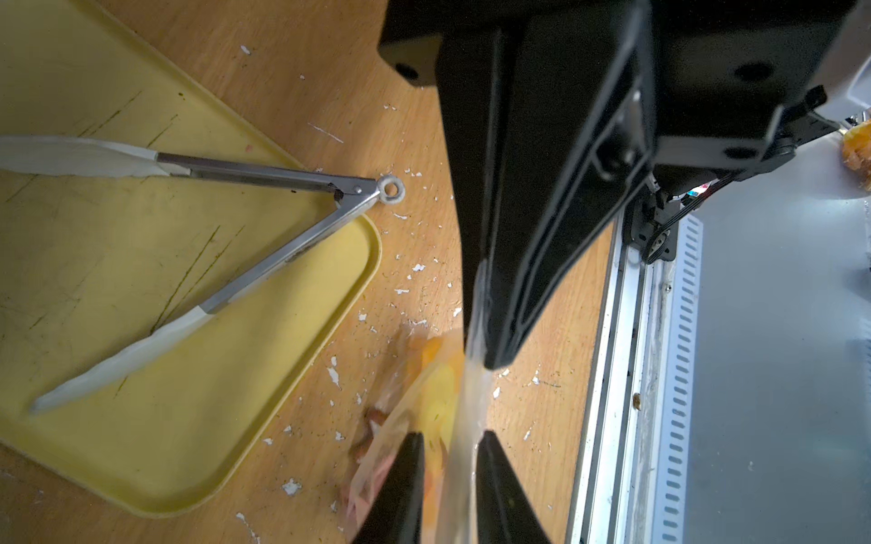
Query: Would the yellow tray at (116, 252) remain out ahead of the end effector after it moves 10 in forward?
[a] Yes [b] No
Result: b
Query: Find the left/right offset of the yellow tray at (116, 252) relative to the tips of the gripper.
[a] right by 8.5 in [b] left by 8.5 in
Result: b
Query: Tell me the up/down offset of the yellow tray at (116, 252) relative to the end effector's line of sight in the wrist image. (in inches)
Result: Up by 0.4 in.
